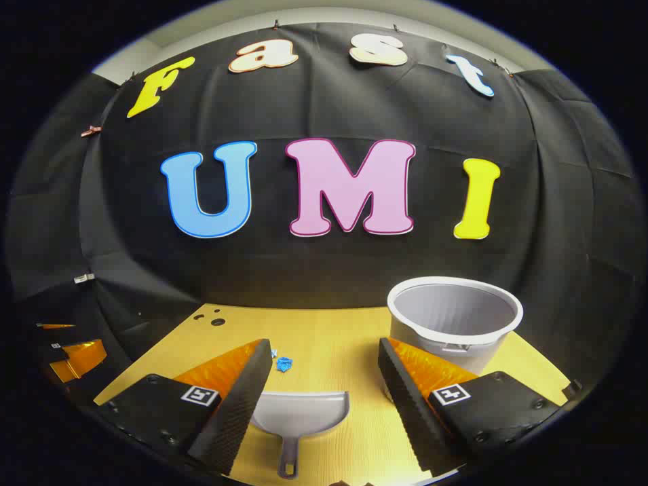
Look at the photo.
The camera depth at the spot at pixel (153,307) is 0.63 meters.
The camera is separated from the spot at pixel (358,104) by 0.48 meters.
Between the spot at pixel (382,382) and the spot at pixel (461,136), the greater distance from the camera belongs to the spot at pixel (461,136).
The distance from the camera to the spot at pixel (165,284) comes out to 0.67 meters.
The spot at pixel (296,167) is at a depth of 0.55 meters.
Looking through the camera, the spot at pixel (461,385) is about 0.06 meters away.
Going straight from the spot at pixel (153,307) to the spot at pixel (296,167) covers 0.80 meters.
